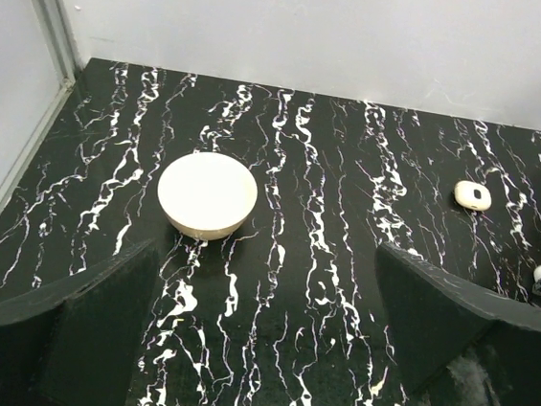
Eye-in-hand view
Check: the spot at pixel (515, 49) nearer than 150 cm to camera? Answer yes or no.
Yes.

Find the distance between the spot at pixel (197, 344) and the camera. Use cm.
39.7 cm.

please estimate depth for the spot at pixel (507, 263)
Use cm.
52.3 cm.

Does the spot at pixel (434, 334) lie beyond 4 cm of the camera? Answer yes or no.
Yes.

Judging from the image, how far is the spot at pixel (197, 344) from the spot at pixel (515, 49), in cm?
65.1 cm.

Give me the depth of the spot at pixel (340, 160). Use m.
0.592 m.

